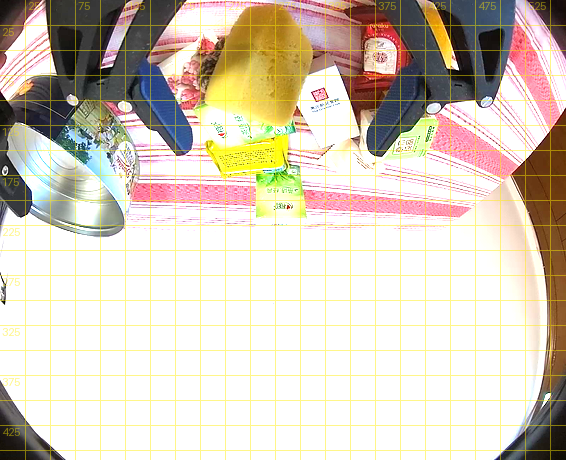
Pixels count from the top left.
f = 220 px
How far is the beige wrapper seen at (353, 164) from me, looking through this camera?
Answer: 9.0 in
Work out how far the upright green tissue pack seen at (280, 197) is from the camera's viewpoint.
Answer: 9.1 in
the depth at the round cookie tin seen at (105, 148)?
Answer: 5.6 in
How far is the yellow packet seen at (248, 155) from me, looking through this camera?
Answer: 8.2 in
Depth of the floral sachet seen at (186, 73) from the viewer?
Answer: 5.0 in
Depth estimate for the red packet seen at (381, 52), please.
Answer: 4.5 in
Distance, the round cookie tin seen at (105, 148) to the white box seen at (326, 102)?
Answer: 7.7 in
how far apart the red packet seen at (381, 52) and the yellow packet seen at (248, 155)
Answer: 6.1 in
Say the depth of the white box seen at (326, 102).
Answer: 5.9 in
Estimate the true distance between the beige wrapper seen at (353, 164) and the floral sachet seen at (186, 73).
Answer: 7.4 in
